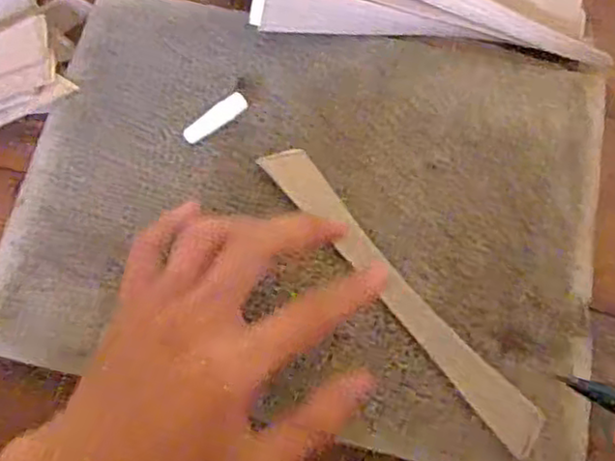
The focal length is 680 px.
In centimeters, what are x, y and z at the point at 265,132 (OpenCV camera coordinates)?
(-2.3, -5.3, 36.1)

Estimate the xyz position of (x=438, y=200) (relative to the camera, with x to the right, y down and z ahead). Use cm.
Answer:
(6.7, -1.7, 35.8)

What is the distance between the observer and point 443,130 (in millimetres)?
370

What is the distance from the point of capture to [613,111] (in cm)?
38.7

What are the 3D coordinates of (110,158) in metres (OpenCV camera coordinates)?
(-0.105, -0.039, 0.357)

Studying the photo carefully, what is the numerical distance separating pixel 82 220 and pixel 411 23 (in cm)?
20.7

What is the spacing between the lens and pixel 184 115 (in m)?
0.364

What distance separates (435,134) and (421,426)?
14.9cm

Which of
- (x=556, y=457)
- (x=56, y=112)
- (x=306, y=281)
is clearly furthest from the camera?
(x=56, y=112)

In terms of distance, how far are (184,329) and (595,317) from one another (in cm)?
20.4

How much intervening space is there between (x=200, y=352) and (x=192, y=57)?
0.177 metres

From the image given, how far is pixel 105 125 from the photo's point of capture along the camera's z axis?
36.0 cm

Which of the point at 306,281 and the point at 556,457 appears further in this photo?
the point at 556,457

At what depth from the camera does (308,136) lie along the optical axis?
0.363 m

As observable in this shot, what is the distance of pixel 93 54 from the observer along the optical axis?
37.0cm

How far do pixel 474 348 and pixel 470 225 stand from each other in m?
0.061

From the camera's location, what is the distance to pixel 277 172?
0.353 meters

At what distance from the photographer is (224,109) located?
0.362 meters

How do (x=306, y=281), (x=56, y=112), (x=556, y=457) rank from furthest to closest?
(x=56, y=112), (x=556, y=457), (x=306, y=281)

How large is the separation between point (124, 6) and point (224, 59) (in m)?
0.066

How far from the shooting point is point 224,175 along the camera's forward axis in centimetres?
35.2

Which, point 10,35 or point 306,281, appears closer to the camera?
point 306,281
